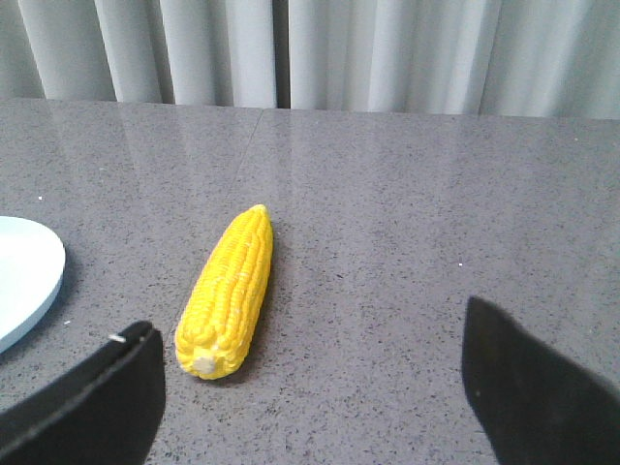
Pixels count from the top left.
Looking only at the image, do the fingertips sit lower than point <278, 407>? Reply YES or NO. NO.
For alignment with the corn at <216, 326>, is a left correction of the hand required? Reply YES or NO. YES.
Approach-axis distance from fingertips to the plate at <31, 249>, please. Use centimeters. 28.0 centimeters.
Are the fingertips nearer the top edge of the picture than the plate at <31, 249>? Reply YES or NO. NO.
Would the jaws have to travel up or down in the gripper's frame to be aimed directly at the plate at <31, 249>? Down.
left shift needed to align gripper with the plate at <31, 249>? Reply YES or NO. YES.
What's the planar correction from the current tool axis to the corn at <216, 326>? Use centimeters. Left: 6.0 centimeters; down: 9.4 centimeters.
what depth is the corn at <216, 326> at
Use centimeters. 29.6 centimeters.
